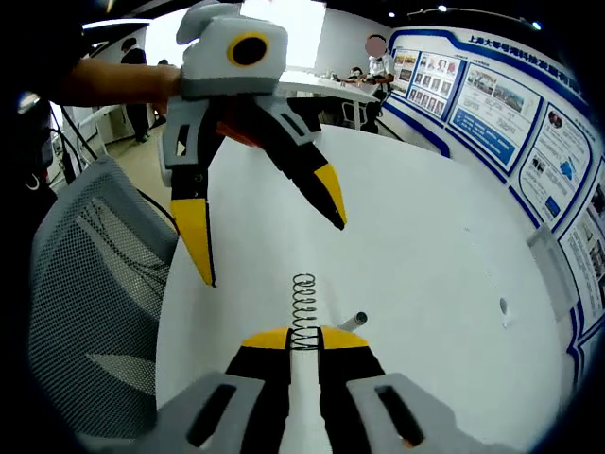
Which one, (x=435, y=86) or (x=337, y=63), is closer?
(x=435, y=86)

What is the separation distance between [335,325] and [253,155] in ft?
1.237

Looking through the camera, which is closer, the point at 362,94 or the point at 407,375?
the point at 407,375

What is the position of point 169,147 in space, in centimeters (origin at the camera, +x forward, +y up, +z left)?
(9.1, 5.2, 8.2)

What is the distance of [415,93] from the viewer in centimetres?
235.4

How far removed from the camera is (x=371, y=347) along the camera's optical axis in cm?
19.2

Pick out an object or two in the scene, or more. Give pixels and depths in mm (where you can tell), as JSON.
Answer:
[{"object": "wall posters", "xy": [492, 105]}, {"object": "spring", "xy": [302, 306], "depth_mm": 216}]

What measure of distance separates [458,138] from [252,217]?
2763mm

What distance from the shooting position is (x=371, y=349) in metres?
0.191

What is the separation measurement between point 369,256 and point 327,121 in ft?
8.416

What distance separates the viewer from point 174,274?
0.209 metres

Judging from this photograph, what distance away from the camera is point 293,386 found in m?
0.156

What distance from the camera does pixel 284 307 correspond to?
8.32 inches

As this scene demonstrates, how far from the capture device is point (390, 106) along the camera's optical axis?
311.7 cm

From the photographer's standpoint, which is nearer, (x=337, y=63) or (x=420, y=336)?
(x=420, y=336)

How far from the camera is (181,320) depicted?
0.176m

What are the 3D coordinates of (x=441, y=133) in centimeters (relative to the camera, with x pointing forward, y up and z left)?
(204.3, 139.8, -189.3)

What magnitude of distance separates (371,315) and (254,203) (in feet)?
0.778
